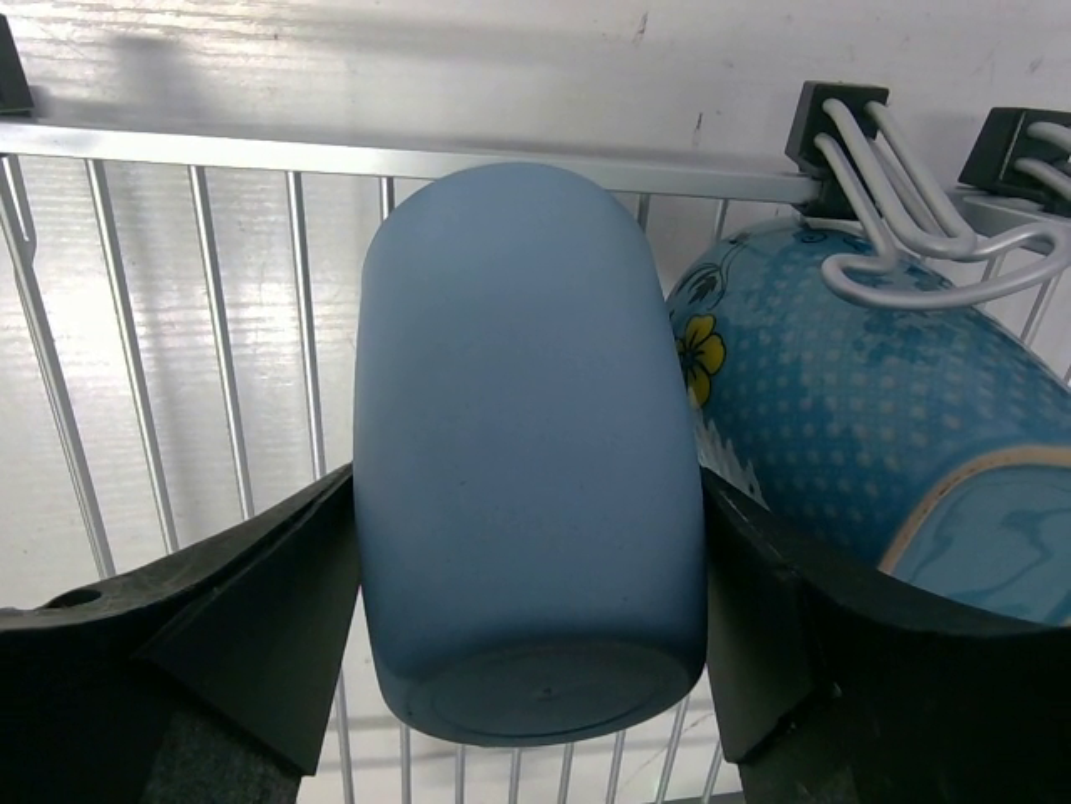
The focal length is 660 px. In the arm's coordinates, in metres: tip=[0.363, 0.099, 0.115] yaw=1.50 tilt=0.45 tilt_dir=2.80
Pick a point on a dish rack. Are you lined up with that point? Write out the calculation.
Dish rack: pixel (46, 175)
Where the gripper would land: (525, 479)
Gap right in the picture ≈ -0.139 m
Gap up in the picture ≈ 0.057 m
Picture right, in the arm's axes = (cos(yaw), sin(yaw)) = (cos(1.50), sin(1.50)) = (0.071, 0.997)
Picture up, in the arm's axes = (-sin(yaw), cos(yaw)) = (-0.997, 0.071)
Move = gap right · picture right + gap up · picture up = -0.139 · (0.071, 0.997) + 0.057 · (-0.997, 0.071) = (-0.067, -0.135) m
New position = tip + move = (0.363, 0.099) + (-0.067, -0.135) = (0.296, -0.036) m
Distance to move = √((-0.067)² + (-0.135)²) = 0.151 m
Lined up (within 0.02 m)? 0.151 ≥ 0.02, so no
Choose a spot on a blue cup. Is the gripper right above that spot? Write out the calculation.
Blue cup: pixel (526, 469)
Where the gripper would land: (525, 479)
Gap right in the picture ≈ -0.003 m
Gap up in the picture ≈ 0.027 m
Picture right, in the arm's axes = (cos(yaw), sin(yaw)) = (cos(1.50), sin(1.50)) = (0.071, 0.997)
Picture up, in the arm's axes = (-sin(yaw), cos(yaw)) = (-0.997, 0.071)
Move = gap right · picture right + gap up · picture up = -0.003 · (0.071, 0.997) + 0.027 · (-0.997, 0.071) = (-0.027, -0.001) m
New position = tip + move = (0.363, 0.099) + (-0.027, -0.001) = (0.336, 0.098) m
Distance to move = √((-0.027)² + (-0.001)²) = 0.027 m
Lined up (within 0.02 m)? 0.027 ≥ 0.02, so no
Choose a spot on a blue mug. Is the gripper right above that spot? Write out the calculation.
Blue mug: pixel (906, 436)
Where the gripper would land: (525, 479)
Gap right in the picture ≈ 0.064 m
Gap up in the picture ≈ 0.027 m
Picture right, in the arm's axes = (cos(yaw), sin(yaw)) = (cos(1.50), sin(1.50)) = (0.071, 0.997)
Picture up, in the arm's axes = (-sin(yaw), cos(yaw)) = (-0.997, 0.071)
Move = gap right · picture right + gap up · picture up = 0.064 · (0.071, 0.997) + 0.027 · (-0.997, 0.071) = (-0.022, 0.066) m
New position = tip + move = (0.363, 0.099) + (-0.022, 0.066) = (0.341, 0.165) m
Distance to move = √((-0.022)² + 0.066²) = 0.070 m
Lined up (within 0.02 m)? 0.070 ≥ 0.02, so no
